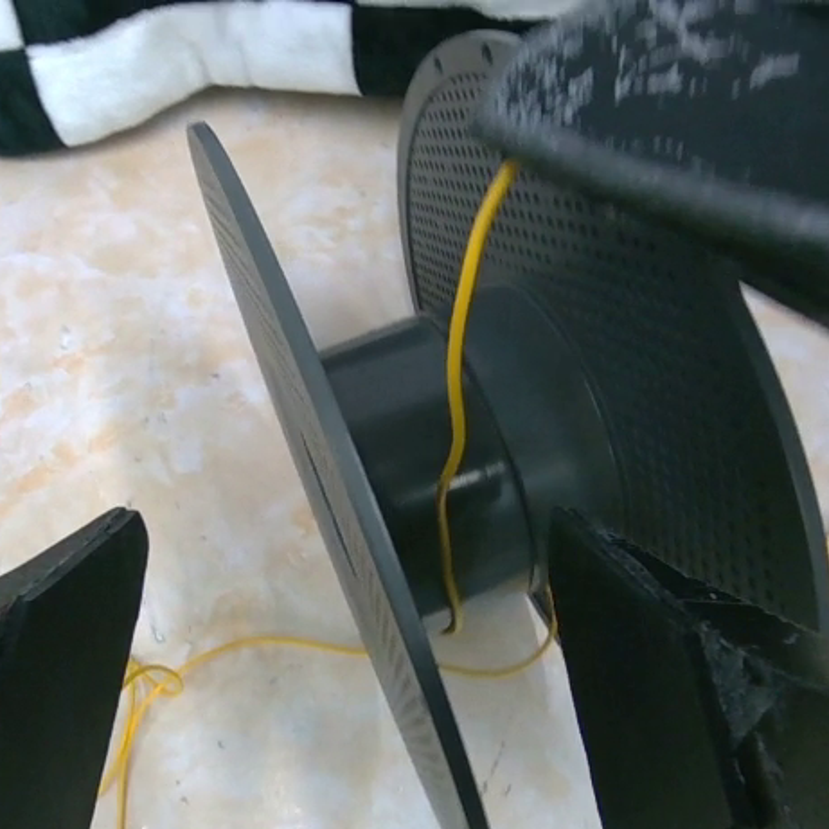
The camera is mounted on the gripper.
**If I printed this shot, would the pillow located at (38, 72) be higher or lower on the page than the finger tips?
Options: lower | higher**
higher

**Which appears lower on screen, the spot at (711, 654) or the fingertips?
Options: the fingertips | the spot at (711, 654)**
the spot at (711, 654)

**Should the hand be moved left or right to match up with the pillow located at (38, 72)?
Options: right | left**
left

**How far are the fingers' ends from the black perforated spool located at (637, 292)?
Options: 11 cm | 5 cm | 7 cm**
7 cm

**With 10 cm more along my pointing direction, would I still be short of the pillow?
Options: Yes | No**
Yes

